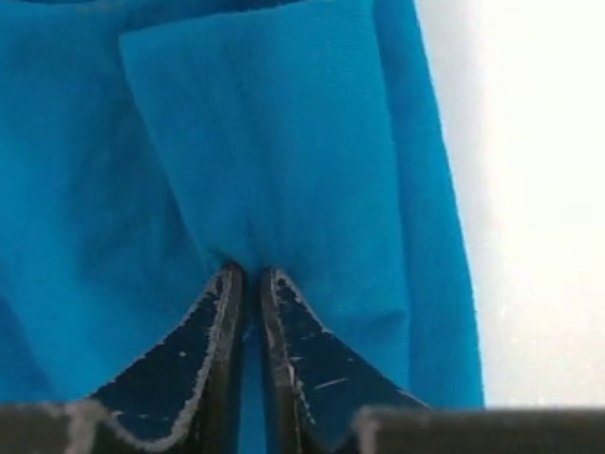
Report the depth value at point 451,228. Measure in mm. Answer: approximately 153 mm
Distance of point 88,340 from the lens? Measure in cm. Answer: approximately 15.3 cm
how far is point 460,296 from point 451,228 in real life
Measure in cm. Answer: approximately 1.5 cm
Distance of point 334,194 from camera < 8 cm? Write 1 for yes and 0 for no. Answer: 0
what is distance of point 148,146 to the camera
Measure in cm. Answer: approximately 14.7 cm
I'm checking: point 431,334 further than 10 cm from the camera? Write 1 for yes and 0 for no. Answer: 1
